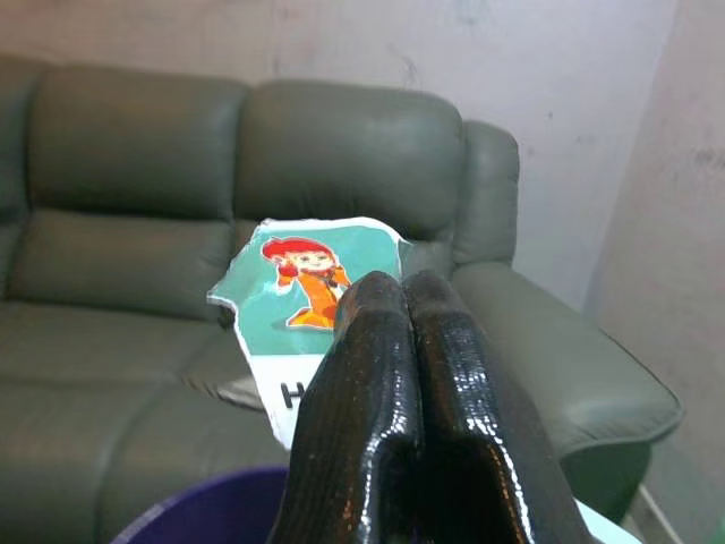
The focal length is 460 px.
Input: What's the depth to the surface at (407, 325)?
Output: ~2.8in.
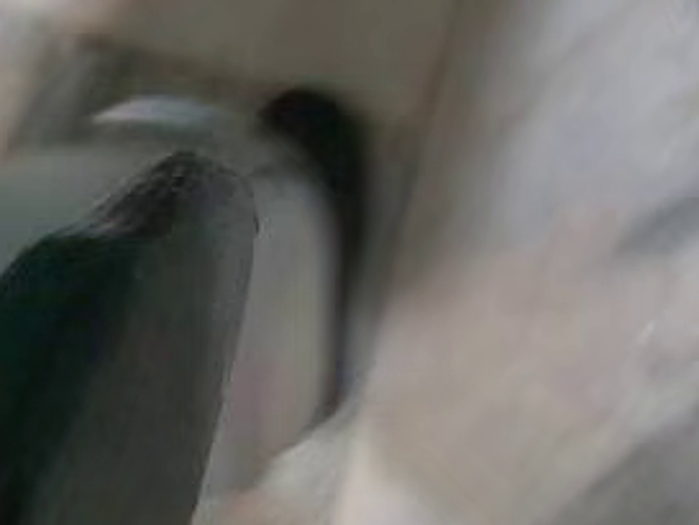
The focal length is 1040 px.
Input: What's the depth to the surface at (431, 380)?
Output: ~25.8in.
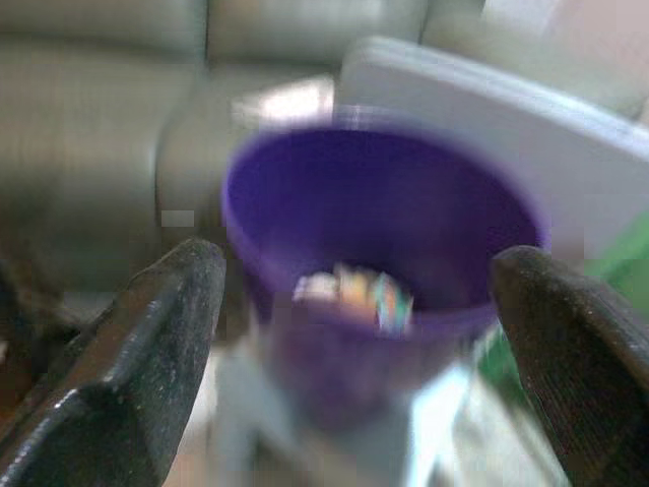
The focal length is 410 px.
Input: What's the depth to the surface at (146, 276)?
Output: ~3.0in.
